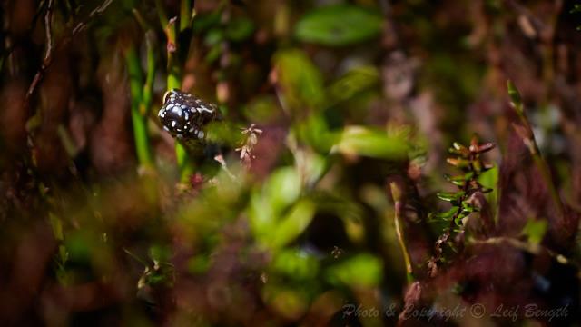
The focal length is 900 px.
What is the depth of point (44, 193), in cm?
20.4
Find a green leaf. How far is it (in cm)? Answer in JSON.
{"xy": [339, 25], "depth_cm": 25.9}
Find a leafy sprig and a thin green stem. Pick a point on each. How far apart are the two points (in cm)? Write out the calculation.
Leafy sprig: at (463, 192), depth ≈ 18.6 cm
Thin green stem: at (534, 146), depth ≈ 20.5 cm
Difference in the image plane ≈ 2.2 cm
Depth difference = 20.5 − 18.6 = 1.9 cm
Total distance = √(difference in the image plane² + depth difference²) = √(2.2² + 1.9²) = 2.9 cm
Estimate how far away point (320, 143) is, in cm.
23.1
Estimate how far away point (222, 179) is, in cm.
21.1
